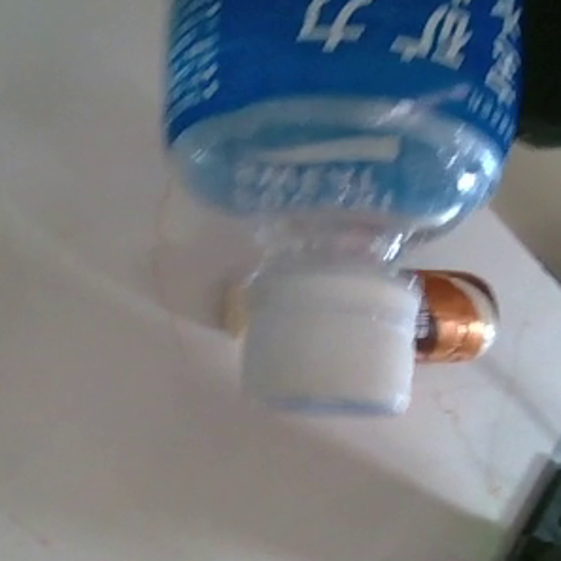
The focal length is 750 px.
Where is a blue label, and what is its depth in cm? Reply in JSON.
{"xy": [293, 0], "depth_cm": 11.5}
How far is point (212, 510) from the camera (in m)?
0.380
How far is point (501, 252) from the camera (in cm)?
59.0
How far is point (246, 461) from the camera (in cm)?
40.2
